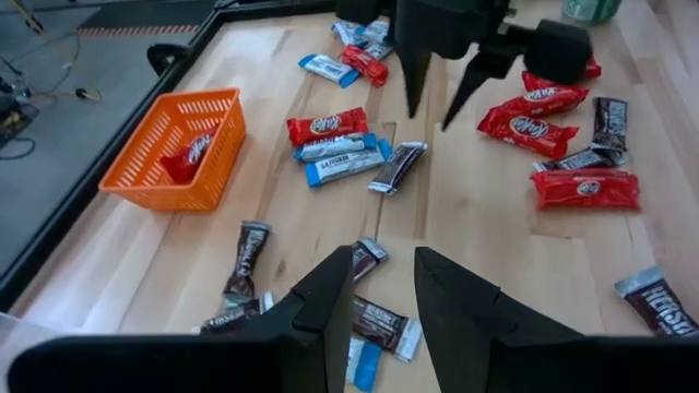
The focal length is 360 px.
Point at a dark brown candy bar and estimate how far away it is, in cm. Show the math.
Pixel: (644, 289)
Endpoints: (643, 318), (675, 296)
Size in pixels = sqrt((675 - 643)^2 + (318 - 296)^2) = 39 px
Real size: about 2.6 cm
Depth = focal length * real size / size in pixels = 360 * 2.6 / 39 = 24.0 cm
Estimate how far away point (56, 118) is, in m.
2.411
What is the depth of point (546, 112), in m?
0.376
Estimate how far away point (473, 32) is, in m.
0.202
